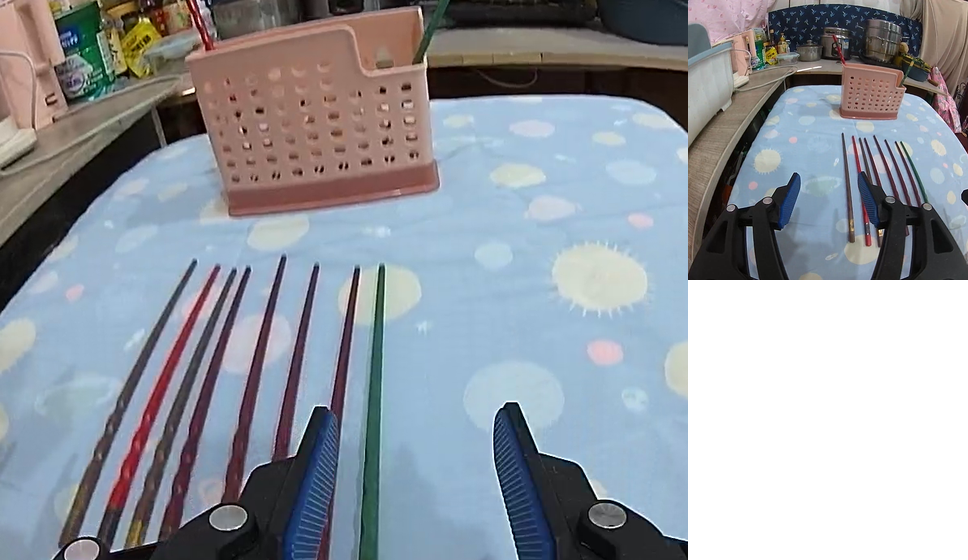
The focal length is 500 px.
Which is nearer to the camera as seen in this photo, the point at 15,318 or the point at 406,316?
the point at 406,316

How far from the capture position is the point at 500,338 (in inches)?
10.36

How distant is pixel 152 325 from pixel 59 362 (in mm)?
81

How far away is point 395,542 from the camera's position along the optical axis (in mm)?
186

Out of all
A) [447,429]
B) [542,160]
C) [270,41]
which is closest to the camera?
[447,429]

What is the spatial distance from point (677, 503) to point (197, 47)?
982mm

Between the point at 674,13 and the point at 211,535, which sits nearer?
the point at 211,535

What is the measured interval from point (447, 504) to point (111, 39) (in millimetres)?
1148

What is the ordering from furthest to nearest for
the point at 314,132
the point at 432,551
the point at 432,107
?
the point at 432,107, the point at 314,132, the point at 432,551

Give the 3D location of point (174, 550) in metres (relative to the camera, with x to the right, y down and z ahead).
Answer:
(-0.029, 0.042, 0.069)

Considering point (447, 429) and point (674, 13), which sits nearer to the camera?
point (447, 429)

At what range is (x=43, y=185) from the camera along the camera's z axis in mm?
474

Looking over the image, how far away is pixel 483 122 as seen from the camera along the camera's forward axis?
1.684 feet

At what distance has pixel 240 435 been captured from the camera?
24.6 cm

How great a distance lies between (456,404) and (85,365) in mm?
254

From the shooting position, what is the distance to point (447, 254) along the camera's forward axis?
33.1 centimetres

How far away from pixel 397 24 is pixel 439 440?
326 millimetres

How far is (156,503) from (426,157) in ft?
1.038

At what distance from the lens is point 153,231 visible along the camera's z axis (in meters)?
0.455

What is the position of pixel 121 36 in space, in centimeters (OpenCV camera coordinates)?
(-53.5, -55.8, 99.2)

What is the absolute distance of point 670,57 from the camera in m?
0.608

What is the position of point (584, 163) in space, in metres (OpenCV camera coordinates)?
(0.210, -0.106, 0.402)

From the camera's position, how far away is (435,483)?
20.4cm
